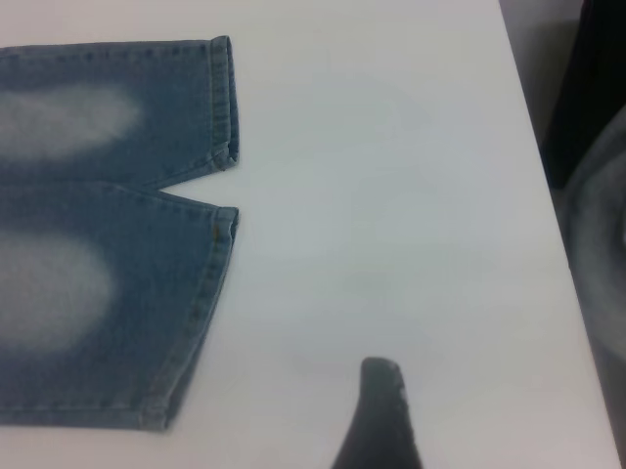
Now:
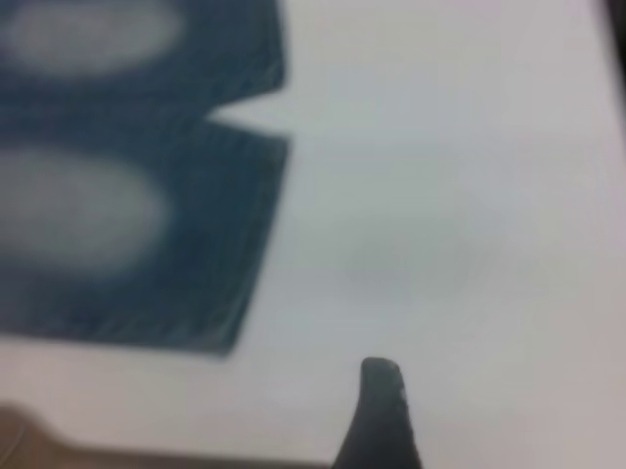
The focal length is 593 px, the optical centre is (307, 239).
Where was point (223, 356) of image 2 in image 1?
[162, 430]
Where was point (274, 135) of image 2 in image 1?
[223, 211]
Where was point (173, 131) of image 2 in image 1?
[124, 208]
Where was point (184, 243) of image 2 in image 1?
[128, 315]
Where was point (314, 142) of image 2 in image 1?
[262, 217]
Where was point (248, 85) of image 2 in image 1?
[200, 166]
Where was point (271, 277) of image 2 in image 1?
[216, 347]
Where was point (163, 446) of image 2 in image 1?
out of view
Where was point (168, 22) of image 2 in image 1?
[126, 111]
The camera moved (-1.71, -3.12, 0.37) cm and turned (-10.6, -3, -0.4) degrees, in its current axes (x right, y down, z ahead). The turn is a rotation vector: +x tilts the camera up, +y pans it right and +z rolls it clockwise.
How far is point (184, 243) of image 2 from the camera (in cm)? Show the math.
Match in image 1: (128, 315)
Lens distortion: small
Without the rotation = (128, 315) rotated by (10.6, 3, 0.4) degrees = (162, 203)
Parallax in y = 203 − 243 = -40 px
Pixels from centre = 203 − 239 = -36 px
Depth = (focal length × move down − pixels from centre × move ahead) / parallax = (593 × (-3.12) − (-36) × 0.37) / (-40) = (-1850.16 − (-13.32)) / (-40) = -1836.84 / (-40) = 45.9 cm
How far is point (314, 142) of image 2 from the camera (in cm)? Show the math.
Match in image 1: (262, 217)
Lens distortion: small
Without the rotation = (262, 217) rotated by (10.6, 3, 0.4) degrees = (293, 105)
Parallax in y = 105 − 142 = -37 px
Pixels from centre = 105 − 239 = -134 px
Depth = (focal length × move down − pixels from centre × move ahead) / parallax = (593 × (-3.12) − (-134) × 0.37) / (-37) = (-1850.16 − (-49.58)) / (-37) = -1800.58 / (-37) = 48.7 cm
